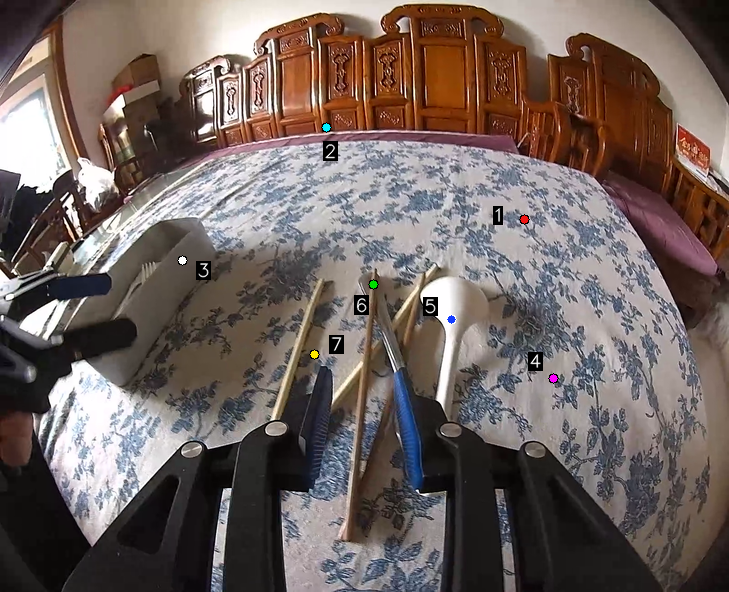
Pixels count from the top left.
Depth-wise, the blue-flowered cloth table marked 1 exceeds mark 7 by 4 inches.
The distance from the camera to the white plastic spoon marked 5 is 7 inches.
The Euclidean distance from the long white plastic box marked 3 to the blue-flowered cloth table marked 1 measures 16 inches.
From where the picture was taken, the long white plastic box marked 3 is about 10 inches away.
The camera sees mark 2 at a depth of 45 inches.
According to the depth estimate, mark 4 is 6 inches from the camera.
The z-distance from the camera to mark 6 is 9 inches.
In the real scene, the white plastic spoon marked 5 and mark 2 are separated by 51 inches, point to point.
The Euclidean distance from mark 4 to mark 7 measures 7 inches.
